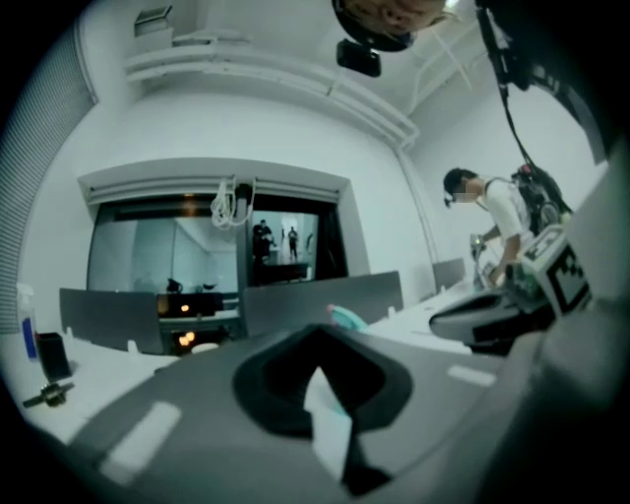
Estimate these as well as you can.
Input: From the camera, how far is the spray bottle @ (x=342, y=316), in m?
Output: approx. 0.252 metres
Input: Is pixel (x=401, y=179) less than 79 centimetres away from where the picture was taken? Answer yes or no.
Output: no
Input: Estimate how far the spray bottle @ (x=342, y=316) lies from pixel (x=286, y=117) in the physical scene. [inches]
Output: approx. 61.9 inches
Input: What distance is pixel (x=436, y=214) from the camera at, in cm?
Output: approx. 161.0 centimetres
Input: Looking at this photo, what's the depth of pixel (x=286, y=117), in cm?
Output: approx. 103.3 centimetres
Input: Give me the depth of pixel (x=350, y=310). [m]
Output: approx. 0.630 metres
